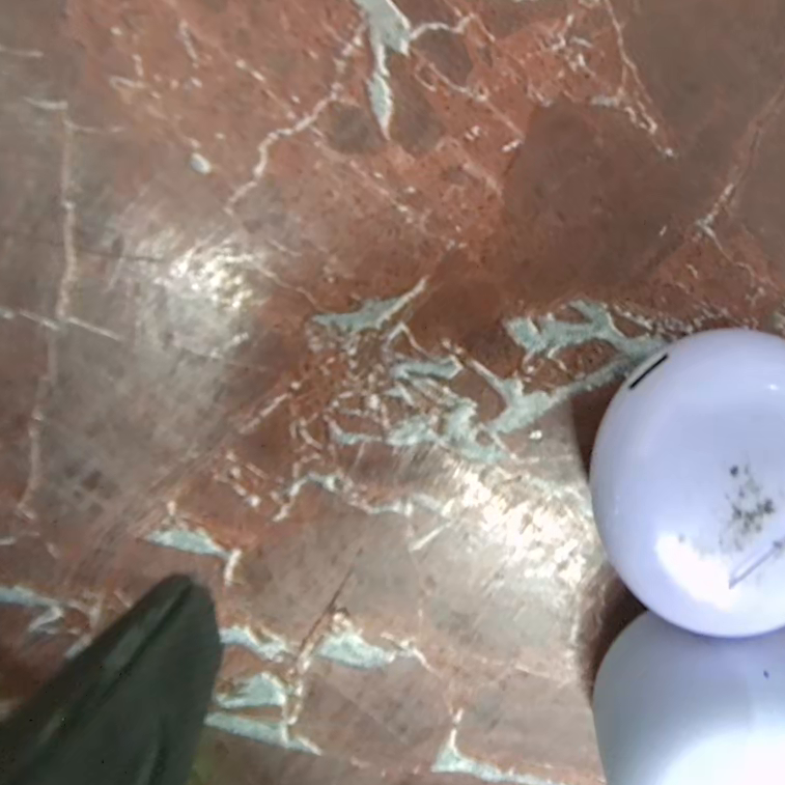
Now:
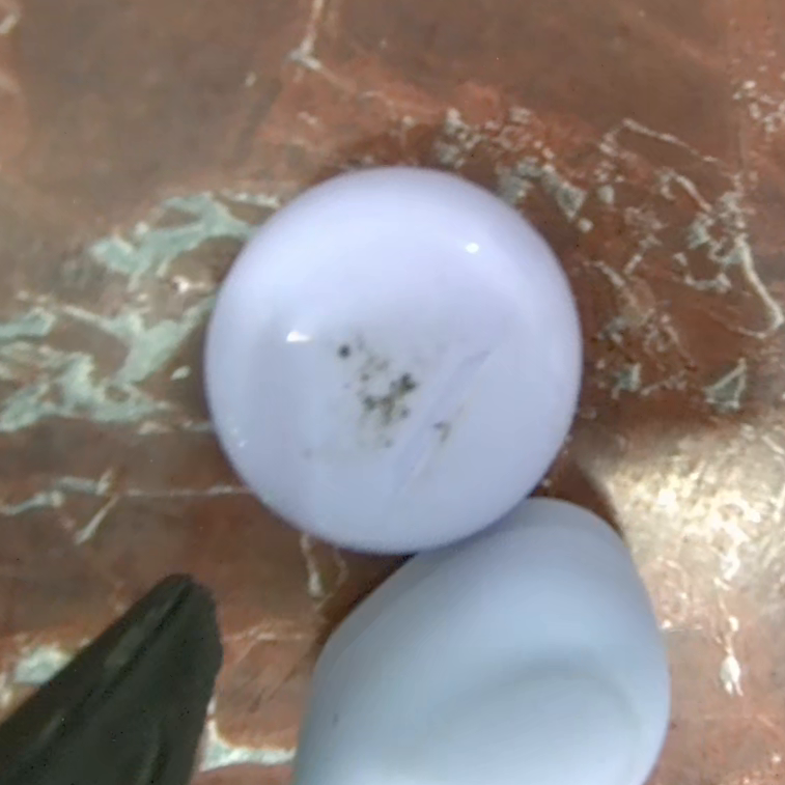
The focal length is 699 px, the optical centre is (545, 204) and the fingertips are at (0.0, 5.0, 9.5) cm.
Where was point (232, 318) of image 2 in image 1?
[646, 418]
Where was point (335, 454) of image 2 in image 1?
[701, 545]
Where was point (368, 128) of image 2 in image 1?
[732, 288]
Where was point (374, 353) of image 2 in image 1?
[753, 478]
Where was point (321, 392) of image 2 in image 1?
[708, 496]
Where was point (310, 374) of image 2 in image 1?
[704, 480]
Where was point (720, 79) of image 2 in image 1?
out of view
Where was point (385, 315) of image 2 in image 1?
[768, 452]
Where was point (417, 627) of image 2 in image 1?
[704, 697]
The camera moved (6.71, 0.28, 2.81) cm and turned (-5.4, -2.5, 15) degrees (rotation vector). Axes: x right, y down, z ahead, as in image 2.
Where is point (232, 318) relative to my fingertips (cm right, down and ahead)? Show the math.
Same point in image 1: (646, 418)
Lens distortion: small
With the camera's turn undone = (646, 418) rotated by (5.4, 2.5, -15) degrees = (717, 313)
Disparity in x = 717 - 232 = 485 px
Pixels from centre = 717 - 545 = 172 px
Depth = (focal length * move right - pixels from centre * move ahead) / disparity = (699 * 6.71 - 172 * 2.81) / 485 = (4690.29 - 483.32) / 485 = 4206.97 / 485 = 8.7 cm
Right of the camera = (x - centre x) * depth / focal length = (232 - 545) * 8.7 / 699 = -3.9 cm
Down from the camera = (y - centre y) * depth / focal length = (318 - 204) * 8.7 / 699 = 1.4 cm
From the fingertips = (right, down, depth) - fingertips = (-3.9, 1.4, 8.7) - (0.0, 5.0, 9.5) = (-3.9, -3.6, -0.8) cm
If I closed now, would that point be between the fingertips? no
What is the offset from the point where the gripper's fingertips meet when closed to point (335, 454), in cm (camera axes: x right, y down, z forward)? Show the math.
Same point in image 1: (701, 545)
Lens distortion: small
With the camera's turn undone = (701, 545) rotated by (5.4, 2.5, -15) degrees = (800, 418)
Disparity in x = 800 - 335 = 465 px
Pixels from centre = 800 - 545 = 255 px
Depth = (focal length * move right - pixels from centre * move ahead) / disparity = (699 * 6.71 - 255 * 2.81) / 465 = (4690.29 - 716.55) / 465 = 3973.74 / 465 = 8.5 cm
Right of the camera ~ -2.6 cm
Down from the camera ~ 2.9 cm
From the fingertips = (right, down, depth) - fingertips = (-2.6, 2.9, 8.5) - (0.0, 5.0, 9.5) = (-2.6, -2.1, -1.0) cm
If I closed now, would that point be between the fingertips? no
